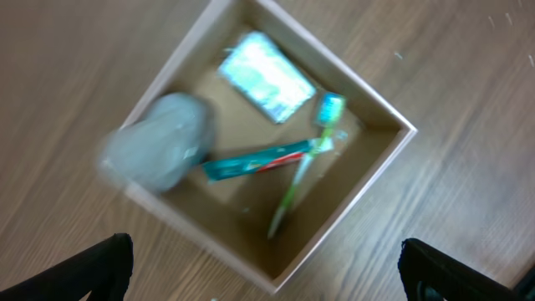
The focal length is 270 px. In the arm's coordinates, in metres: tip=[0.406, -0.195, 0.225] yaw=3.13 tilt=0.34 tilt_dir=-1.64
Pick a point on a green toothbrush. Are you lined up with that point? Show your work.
Green toothbrush: at (333, 104)
Spot straight below the gripper: (264, 158)
Gap right in the image ≈ 0.070 m
Gap up in the image ≈ 0.060 m
Image right, in the arm's axes = (cos(yaw), sin(yaw)) = (cos(3.13), sin(3.13)) = (-1.000, 0.012)
Image up, in the arm's axes = (-sin(yaw), cos(yaw)) = (-0.012, -1.000)
Move = gap right × image right + gap up × image up = 0.070 × (-1.000, 0.012) + 0.060 × (-0.012, -1.000) = (-0.071, -0.059) m
New position = tip + move = (0.406, -0.195) + (-0.071, -0.059) = (0.335, -0.254) m
Distance to move = √((-0.071)² + (-0.059)²) = 0.092 m
Lined up (within 0.02 m)? 0.092 ≥ 0.02, so no
